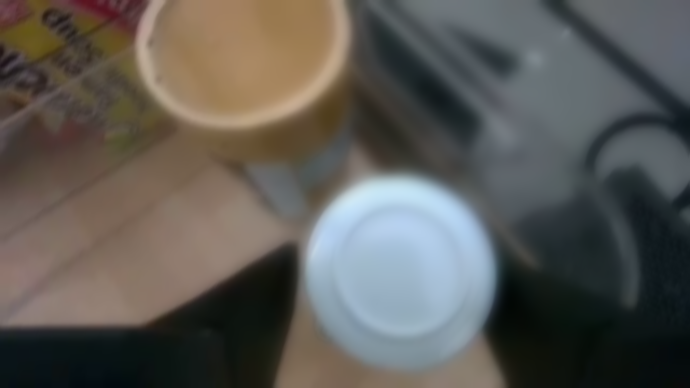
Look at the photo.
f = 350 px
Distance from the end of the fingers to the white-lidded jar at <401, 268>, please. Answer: Looks like 0.024 metres.
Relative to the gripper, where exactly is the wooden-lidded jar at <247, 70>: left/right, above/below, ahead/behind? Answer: Shift 0.039 metres left, 0.054 metres up and 0.011 metres forward.
